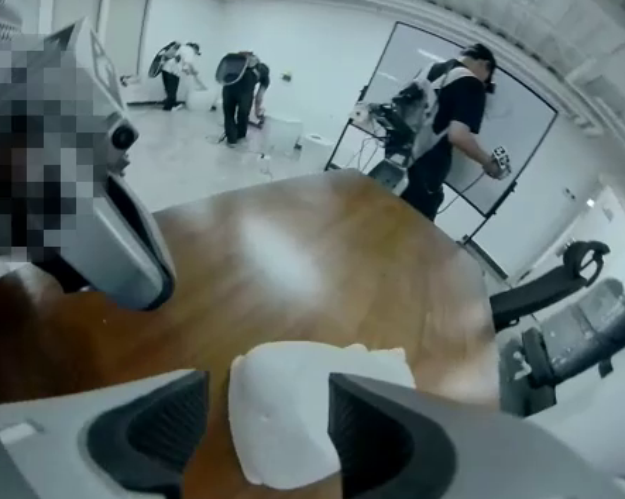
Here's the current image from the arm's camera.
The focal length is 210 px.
Prompt: Check which of the spot at (439,236) and the worktop at (294,260) is farther from the camera.
Response: spot at (439,236)

Prompt: Depth estimate for the spot at (172,137), please. Answer in centimetres. Number only.
Response: 236.3

Prompt: Tell me: the spot at (412,299) or the spot at (146,127), which is nearer the camera?
Response: spot at (412,299)

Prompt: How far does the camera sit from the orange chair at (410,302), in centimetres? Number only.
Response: No orange chair visible.

